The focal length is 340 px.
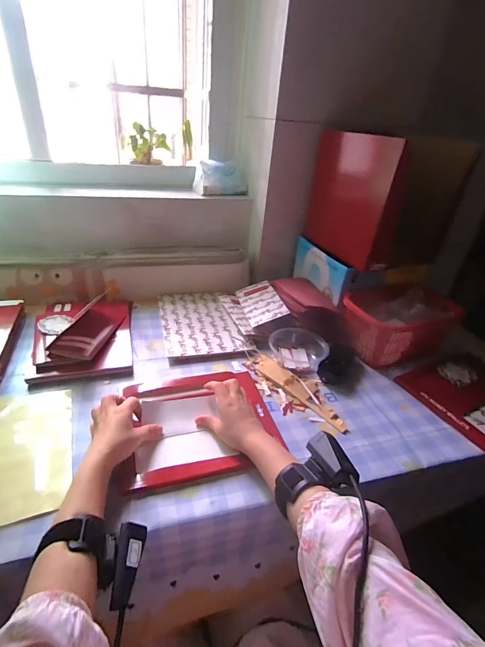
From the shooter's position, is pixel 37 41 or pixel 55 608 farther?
pixel 37 41

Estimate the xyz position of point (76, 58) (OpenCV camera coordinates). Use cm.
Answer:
(-48.4, -77.1, 98.5)

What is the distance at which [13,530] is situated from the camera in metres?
0.38

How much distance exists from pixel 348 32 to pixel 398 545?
0.87 meters

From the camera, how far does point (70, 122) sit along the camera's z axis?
1057mm

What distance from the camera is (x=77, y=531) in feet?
1.06

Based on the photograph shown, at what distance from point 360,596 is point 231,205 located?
3.896 feet

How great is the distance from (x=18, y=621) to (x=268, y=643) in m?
0.35

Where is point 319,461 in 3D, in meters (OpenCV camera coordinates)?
(0.089, 0.162, 0.399)

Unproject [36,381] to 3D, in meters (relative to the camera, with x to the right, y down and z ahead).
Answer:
(-0.357, 0.101, 0.583)

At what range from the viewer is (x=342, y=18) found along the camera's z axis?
2.210 ft

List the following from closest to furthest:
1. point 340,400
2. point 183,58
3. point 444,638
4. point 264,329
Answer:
point 444,638
point 340,400
point 264,329
point 183,58

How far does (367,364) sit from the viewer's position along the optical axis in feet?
2.31

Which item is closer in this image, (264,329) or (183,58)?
(264,329)

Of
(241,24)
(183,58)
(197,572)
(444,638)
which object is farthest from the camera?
(183,58)

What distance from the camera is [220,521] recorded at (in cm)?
42.3

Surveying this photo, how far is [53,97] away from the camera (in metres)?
1.01

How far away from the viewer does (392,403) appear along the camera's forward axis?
2.009ft

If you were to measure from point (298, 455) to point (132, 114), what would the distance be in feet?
3.80

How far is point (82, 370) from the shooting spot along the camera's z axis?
612 millimetres

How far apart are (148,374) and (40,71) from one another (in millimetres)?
970

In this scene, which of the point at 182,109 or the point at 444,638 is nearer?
the point at 444,638

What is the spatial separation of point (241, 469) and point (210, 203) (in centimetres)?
103.5
